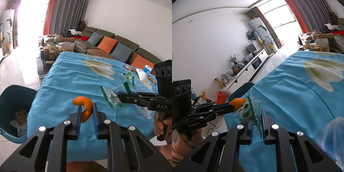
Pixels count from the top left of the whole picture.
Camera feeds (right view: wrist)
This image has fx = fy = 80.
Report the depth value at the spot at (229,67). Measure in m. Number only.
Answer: 2.014
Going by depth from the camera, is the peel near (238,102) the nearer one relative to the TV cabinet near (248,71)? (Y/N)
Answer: Y
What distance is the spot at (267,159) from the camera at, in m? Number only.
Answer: 0.096
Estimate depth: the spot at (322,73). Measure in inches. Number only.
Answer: 6.7
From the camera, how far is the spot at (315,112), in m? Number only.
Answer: 0.118
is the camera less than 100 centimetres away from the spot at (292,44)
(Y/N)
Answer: N
